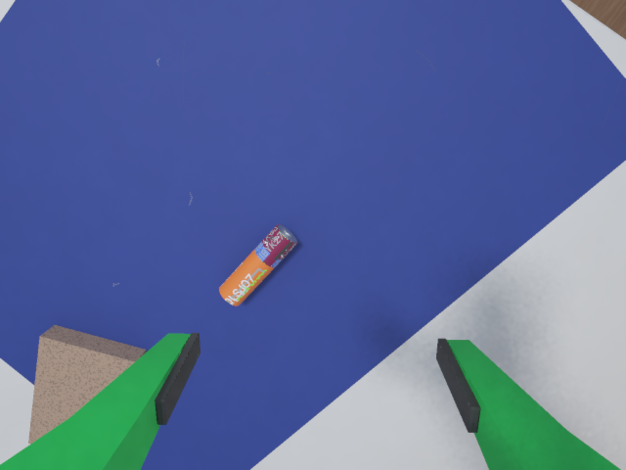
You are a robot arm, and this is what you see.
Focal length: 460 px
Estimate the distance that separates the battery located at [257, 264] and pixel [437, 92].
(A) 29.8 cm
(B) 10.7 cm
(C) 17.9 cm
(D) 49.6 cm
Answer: (C)
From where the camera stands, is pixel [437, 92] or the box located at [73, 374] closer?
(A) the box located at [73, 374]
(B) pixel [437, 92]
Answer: (B)
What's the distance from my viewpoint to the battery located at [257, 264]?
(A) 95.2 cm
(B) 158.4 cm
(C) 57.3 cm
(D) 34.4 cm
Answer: (D)
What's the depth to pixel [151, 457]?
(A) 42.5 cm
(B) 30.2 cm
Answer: (A)
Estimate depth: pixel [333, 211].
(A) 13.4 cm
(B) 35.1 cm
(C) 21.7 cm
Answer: (B)
